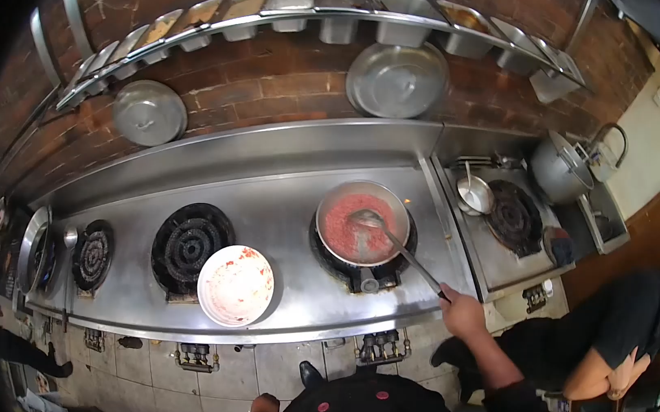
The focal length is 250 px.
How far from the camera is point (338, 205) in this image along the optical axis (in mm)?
772

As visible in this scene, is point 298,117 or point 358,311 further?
point 298,117

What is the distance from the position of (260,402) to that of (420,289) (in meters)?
0.58

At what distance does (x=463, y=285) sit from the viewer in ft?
2.19

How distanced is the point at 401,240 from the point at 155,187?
92.9 centimetres

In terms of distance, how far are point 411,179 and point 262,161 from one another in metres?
0.55

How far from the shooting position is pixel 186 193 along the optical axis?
829mm

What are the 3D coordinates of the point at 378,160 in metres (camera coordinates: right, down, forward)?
(0.187, -0.180, 0.952)

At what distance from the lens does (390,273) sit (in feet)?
2.29

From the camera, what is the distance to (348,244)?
29.56 inches

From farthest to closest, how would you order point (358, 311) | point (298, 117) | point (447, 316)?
point (298, 117) → point (358, 311) → point (447, 316)

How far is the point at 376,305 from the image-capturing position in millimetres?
655

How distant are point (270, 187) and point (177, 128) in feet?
1.35

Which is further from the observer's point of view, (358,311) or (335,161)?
(335,161)

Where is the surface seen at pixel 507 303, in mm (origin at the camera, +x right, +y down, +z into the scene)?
(1140, 615, 1222)

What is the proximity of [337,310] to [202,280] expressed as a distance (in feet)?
1.29

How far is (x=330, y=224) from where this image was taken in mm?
745

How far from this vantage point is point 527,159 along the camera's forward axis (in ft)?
3.12

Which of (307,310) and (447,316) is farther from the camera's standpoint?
(307,310)

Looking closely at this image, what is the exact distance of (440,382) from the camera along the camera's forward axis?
3.487 ft

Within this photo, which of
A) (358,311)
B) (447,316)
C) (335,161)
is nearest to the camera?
(447,316)

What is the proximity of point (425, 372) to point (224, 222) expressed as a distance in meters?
1.30

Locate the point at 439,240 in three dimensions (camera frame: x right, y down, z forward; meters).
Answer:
(0.365, 0.113, 0.773)
